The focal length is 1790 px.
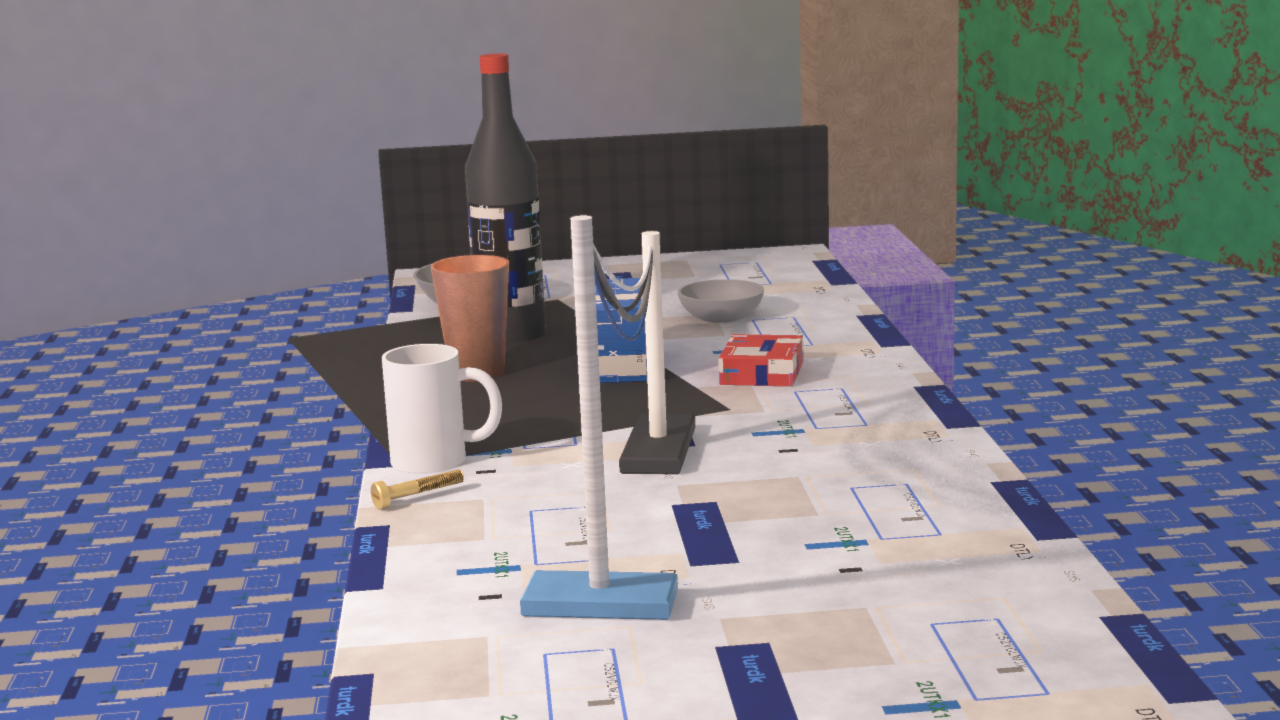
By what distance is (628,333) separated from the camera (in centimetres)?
174.4

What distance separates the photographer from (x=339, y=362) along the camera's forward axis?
186.4cm

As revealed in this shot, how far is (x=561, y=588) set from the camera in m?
1.254

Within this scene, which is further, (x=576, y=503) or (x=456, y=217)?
(x=456, y=217)

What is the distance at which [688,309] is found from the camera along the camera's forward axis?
1950mm

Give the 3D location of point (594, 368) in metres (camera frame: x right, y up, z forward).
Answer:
(-0.031, -0.006, 1.206)

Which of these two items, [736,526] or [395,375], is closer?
[736,526]

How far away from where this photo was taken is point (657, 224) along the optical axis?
2.289 meters

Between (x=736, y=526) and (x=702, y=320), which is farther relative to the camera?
(x=702, y=320)

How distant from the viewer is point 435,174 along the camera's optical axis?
224.4 centimetres

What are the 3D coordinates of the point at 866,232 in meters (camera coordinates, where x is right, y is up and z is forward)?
(0.410, 0.231, 3.232)

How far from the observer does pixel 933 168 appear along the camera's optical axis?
15.877 feet

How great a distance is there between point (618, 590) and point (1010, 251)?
395.7 cm

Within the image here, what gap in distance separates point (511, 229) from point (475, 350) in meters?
0.168

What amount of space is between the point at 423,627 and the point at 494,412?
0.332 meters

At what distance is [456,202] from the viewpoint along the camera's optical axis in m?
2.256

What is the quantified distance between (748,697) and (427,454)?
0.498 m
